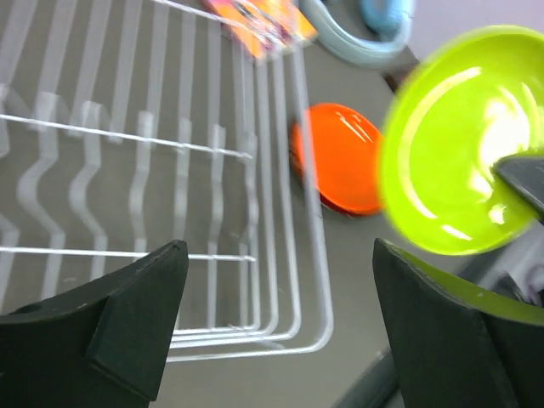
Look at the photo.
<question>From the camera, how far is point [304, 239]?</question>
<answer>Close to 37.5 cm.</answer>
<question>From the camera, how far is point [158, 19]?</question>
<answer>Close to 39.2 cm.</answer>
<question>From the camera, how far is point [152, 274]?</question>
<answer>Close to 11.0 cm.</answer>
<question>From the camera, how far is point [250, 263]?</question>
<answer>Close to 33.5 cm.</answer>
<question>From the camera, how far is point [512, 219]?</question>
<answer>Close to 24.1 cm.</answer>
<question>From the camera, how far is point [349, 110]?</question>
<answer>Close to 44.9 cm.</answer>
